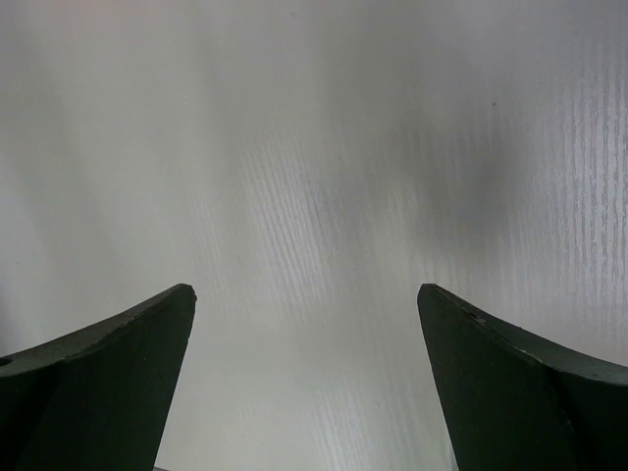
Seen from the camera, the spot at column 624, row 338 lies at a depth of 0.16 meters.
Along the camera's viewing axis, the spot at column 587, row 329 is 0.17 meters out.
Depth-wise, of the spot at column 291, row 93 and the spot at column 132, row 267, the nearer is the spot at column 291, row 93.
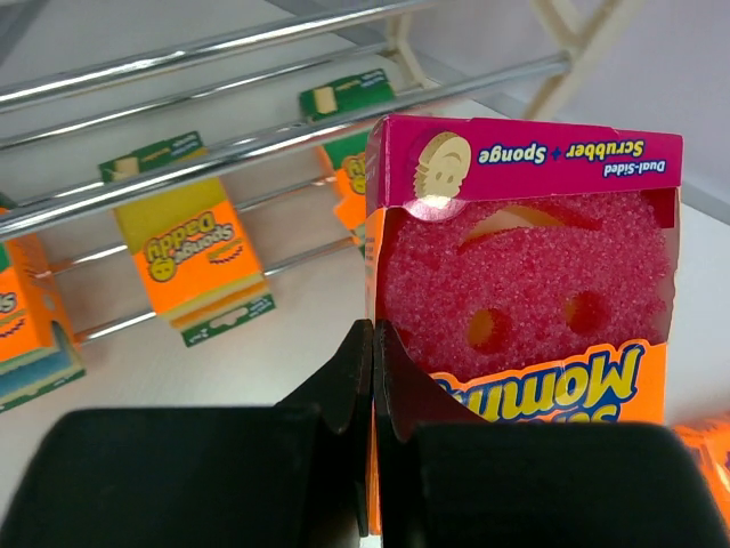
Seen from the camera, the spot at column 437, row 26 lies at a depth of 0.41 meters.
Along the camera's viewing axis, the spot at column 640, row 56 is 0.35 meters out.
Depth-wise, of the spot at column 291, row 191 and the spot at column 339, row 521, the nearer is the spot at column 339, row 521.
